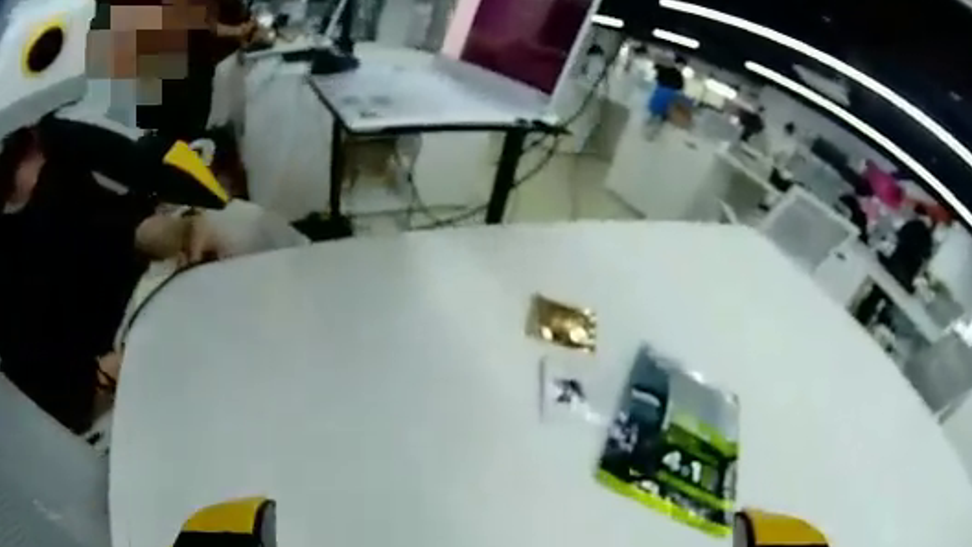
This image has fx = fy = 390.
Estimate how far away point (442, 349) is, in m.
0.293
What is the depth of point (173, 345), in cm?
22.2
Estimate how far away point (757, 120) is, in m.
2.989
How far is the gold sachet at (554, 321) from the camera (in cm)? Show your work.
Physical span ≈ 6.4 cm
Edges: (528, 314), (596, 333)
Span in the image = √((596 - 528)² + (333 - 314)²) = 71 px
Distance from the camera = focal length · physical span / span in the image = 390 · 6.4 / 71 = 35.2 cm
